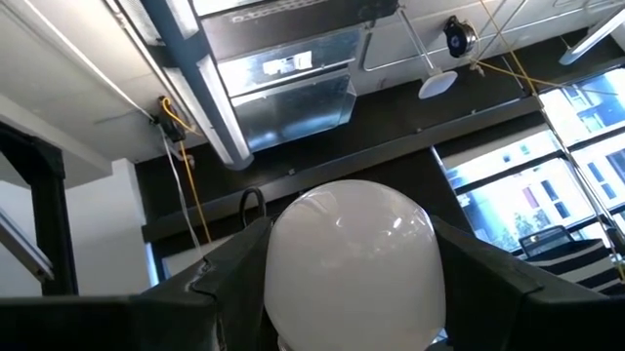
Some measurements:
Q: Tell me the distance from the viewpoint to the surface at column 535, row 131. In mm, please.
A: That's 3648 mm.
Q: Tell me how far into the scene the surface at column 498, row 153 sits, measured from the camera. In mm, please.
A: 3562 mm or so.
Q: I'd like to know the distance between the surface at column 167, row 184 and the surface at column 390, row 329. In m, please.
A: They're about 3.422 m apart.
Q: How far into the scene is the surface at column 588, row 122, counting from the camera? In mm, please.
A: It's roughly 3667 mm from the lens.
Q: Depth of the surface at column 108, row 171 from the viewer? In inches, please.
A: Roughly 116.4 in.
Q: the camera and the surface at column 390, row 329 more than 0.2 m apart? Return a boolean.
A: False
